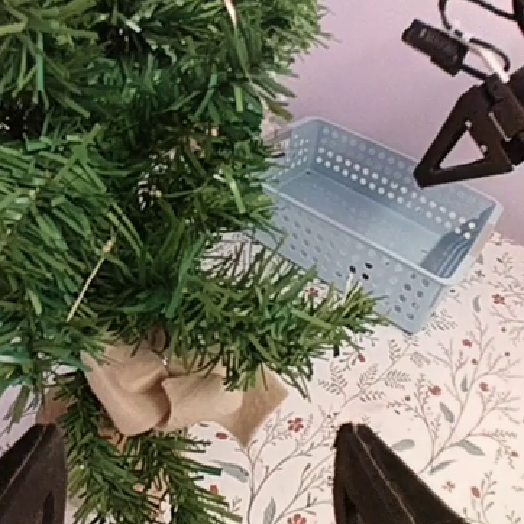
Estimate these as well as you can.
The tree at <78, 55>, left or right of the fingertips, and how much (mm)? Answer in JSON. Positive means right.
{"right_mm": -36}
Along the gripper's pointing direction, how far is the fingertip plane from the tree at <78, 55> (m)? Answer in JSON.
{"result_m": 0.083}
